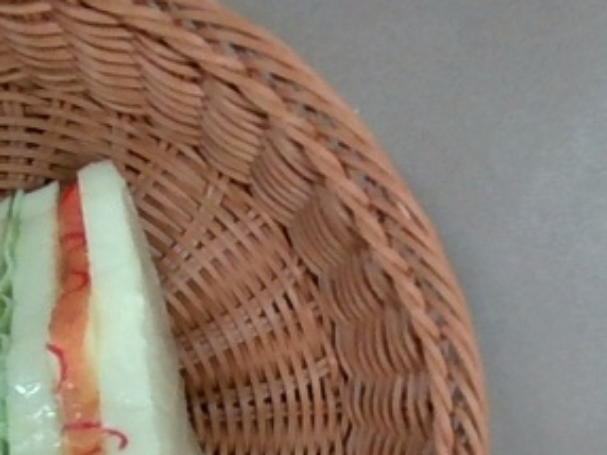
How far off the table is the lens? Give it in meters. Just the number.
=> 0.278
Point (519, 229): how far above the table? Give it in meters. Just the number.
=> 0.000
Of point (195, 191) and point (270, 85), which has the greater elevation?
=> point (270, 85)
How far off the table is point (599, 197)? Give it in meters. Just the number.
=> 0.000
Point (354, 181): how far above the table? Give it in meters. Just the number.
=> 0.054
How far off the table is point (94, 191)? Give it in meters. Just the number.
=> 0.044
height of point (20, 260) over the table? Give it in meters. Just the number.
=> 0.051
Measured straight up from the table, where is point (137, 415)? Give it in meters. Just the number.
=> 0.088
